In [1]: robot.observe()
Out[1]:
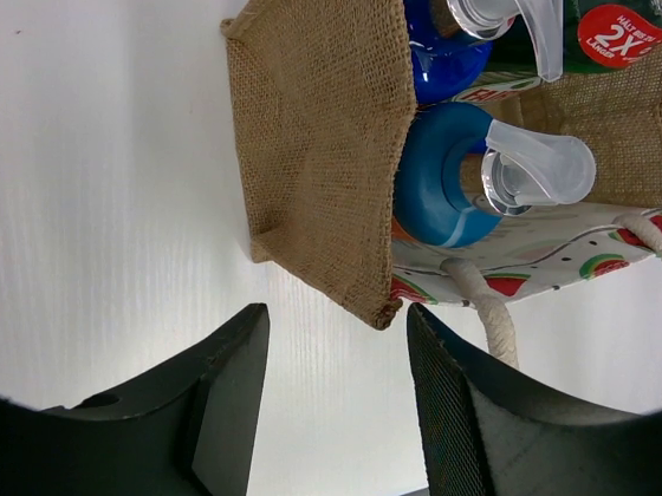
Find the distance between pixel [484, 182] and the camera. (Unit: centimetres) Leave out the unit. 14.8
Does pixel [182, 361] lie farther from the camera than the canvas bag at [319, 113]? no
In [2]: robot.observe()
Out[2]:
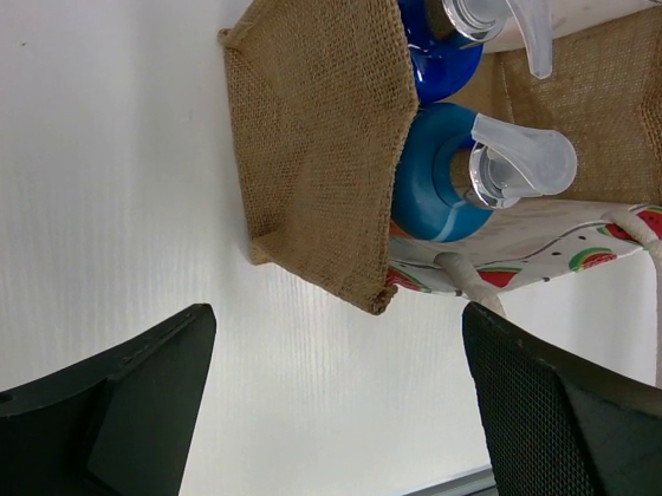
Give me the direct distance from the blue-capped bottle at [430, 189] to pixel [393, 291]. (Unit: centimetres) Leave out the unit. 4.5
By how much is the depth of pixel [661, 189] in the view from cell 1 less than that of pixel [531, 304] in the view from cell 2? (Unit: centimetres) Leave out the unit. 15.3
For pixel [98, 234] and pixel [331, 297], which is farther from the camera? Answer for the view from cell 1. pixel [98, 234]
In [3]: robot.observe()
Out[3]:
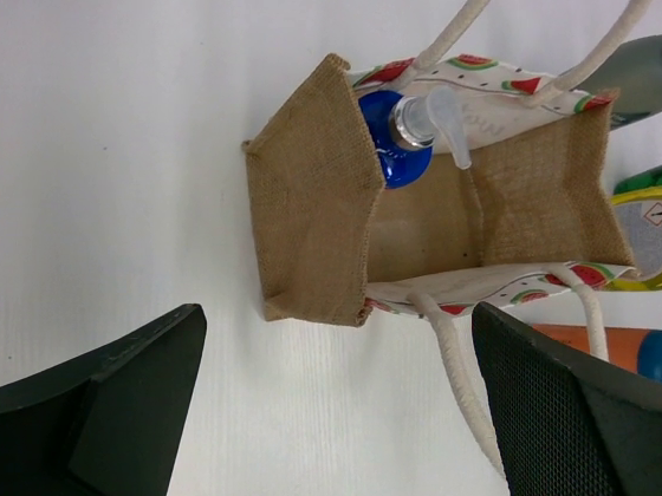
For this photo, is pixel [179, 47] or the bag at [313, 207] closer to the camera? bag at [313, 207]
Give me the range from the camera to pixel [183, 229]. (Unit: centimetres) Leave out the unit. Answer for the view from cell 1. 26.2
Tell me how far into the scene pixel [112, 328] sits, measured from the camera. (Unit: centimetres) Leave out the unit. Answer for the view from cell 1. 25.2
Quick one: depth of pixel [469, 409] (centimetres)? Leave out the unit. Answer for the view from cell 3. 22.2
